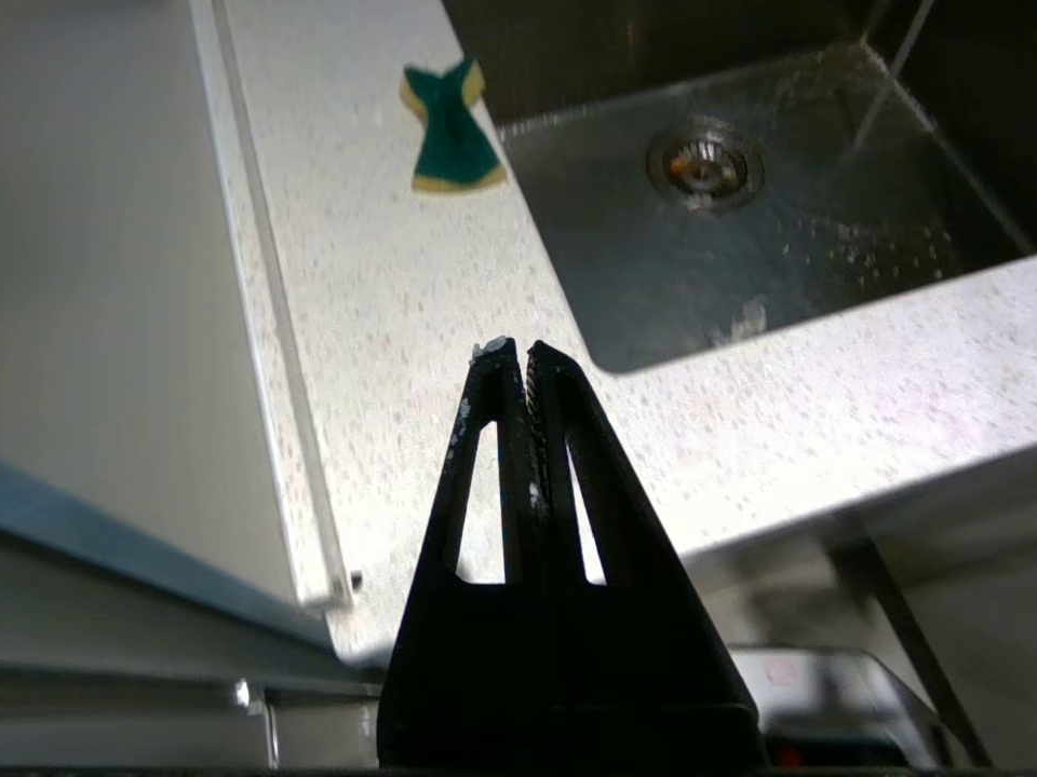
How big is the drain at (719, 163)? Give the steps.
True size ≈ 11.5 cm
Opposite edges: (647, 163), (762, 163)
Size in the image = 762 - 647 = 115 px
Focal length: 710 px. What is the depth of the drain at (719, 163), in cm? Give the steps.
Depth = focal length * true size / size in the image = 710 * 11.5 / 115 = 71.0 cm
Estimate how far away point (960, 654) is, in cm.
98.6
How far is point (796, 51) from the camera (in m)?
0.75
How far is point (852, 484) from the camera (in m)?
0.34
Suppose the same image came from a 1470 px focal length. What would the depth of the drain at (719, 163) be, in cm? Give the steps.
Depth = focal length * true size / size in the image = 1470 * 11.5 / 115 = 147.0 cm
